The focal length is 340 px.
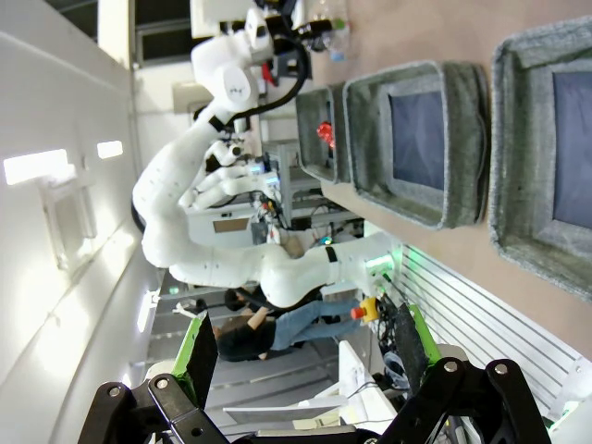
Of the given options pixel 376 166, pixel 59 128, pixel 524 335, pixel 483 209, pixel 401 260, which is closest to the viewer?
pixel 483 209

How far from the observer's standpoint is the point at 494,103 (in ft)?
0.920

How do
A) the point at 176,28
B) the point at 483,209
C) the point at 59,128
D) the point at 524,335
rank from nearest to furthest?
the point at 483,209 < the point at 524,335 < the point at 59,128 < the point at 176,28

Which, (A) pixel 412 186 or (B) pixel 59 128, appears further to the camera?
(B) pixel 59 128

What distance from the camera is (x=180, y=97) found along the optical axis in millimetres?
5861

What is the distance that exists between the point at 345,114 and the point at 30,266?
2.364m

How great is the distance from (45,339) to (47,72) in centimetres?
229.1

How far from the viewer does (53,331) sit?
2006mm

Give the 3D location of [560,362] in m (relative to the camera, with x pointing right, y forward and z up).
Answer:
(0.442, 0.405, -0.220)

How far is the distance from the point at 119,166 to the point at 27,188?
2.737m

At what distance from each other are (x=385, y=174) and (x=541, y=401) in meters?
0.545

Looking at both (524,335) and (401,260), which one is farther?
(401,260)

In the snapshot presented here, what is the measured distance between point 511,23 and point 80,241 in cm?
345.2

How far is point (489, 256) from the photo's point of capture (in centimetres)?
41.3

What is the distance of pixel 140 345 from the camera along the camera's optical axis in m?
4.055

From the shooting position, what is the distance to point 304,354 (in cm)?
449.6

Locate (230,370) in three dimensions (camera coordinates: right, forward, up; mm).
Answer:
(-861, 4260, -1899)

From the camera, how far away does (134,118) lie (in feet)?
18.543

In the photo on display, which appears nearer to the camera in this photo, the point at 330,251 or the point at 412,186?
the point at 412,186

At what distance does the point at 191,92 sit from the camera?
590.0 cm

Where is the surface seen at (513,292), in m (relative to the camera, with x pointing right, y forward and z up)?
(0.286, 0.372, -0.082)

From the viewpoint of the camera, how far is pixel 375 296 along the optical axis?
1.008 m

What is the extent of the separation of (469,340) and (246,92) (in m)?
0.738
